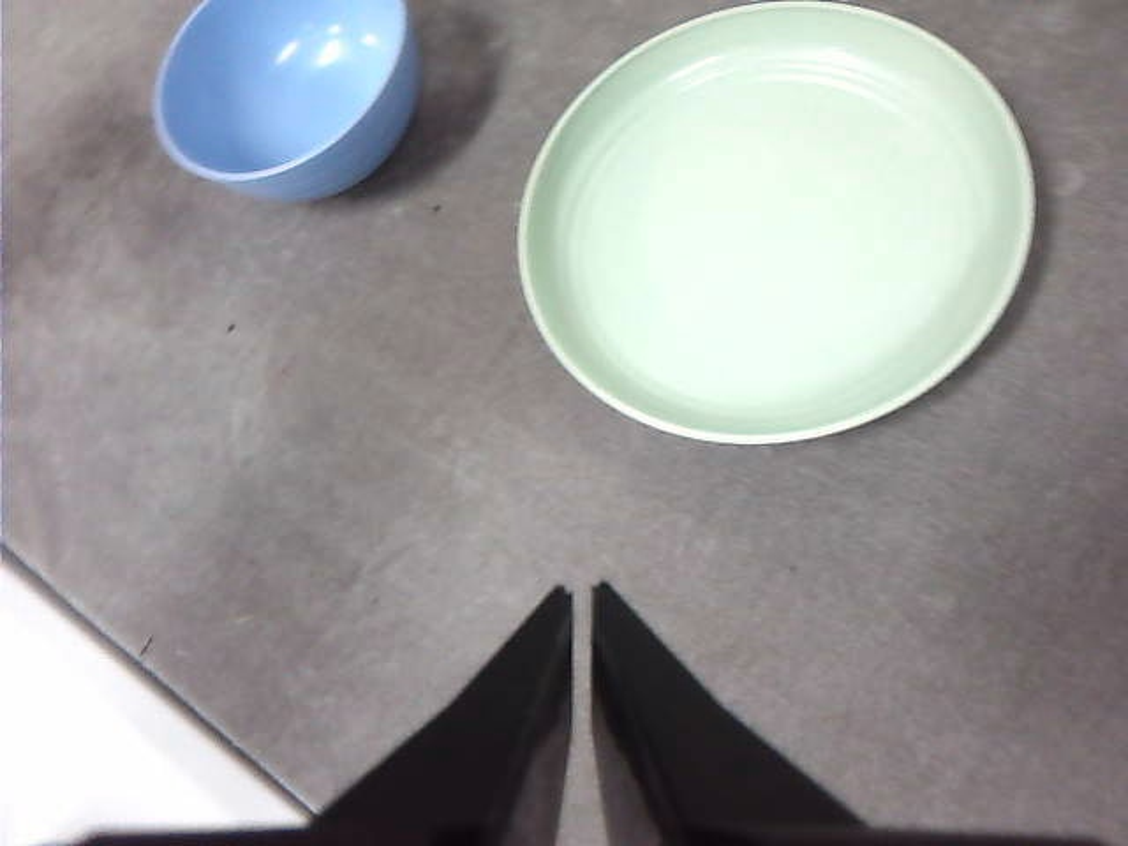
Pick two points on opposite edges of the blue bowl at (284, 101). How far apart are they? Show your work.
Physical size ≈ 12.9 cm
Edges: (155, 100), (415, 100)
Apparent size = 415 − 155 = 260 px
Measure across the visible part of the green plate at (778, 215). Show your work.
Physical size ≈ 19.9 cm
Edges: (520, 222), (1031, 222)
Apparent size = 1031 − 520 = 511 px
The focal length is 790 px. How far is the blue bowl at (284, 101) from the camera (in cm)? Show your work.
Distance from the camera = focal length × physical size ÷ apparent size = 790 × 12.9 ÷ 260 = 39.2 cm
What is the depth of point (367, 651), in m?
0.334
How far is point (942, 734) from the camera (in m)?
0.271
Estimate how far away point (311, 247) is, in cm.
41.0
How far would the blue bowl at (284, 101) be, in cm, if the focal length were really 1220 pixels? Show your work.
Distance from the camera = focal length × physical size ÷ apparent size = 1220 × 12.9 ÷ 260 = 60.5 cm
